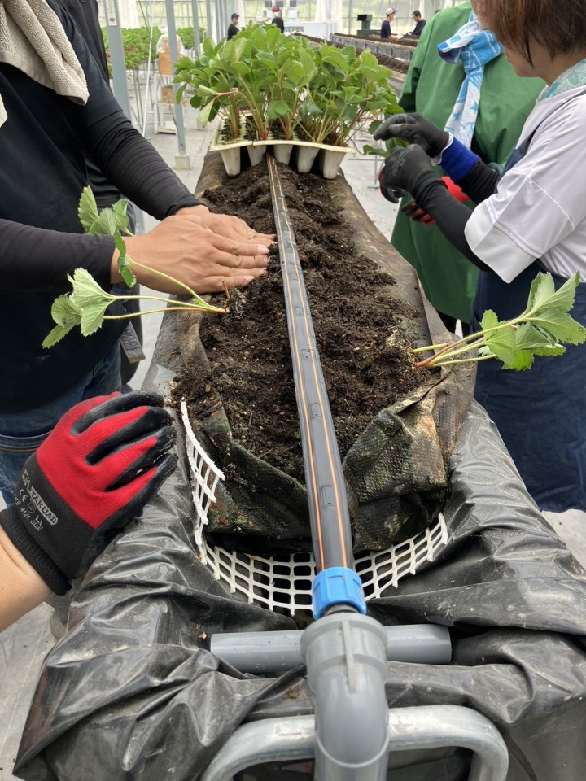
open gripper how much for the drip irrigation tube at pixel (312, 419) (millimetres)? Around 31 millimetres, I'd say.
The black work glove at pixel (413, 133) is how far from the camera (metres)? Approximately 1.287 metres.
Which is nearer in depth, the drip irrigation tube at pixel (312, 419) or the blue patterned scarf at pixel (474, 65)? Going with the drip irrigation tube.
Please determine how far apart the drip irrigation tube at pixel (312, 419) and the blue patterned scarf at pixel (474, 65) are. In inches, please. The distance is about 38.6 inches.
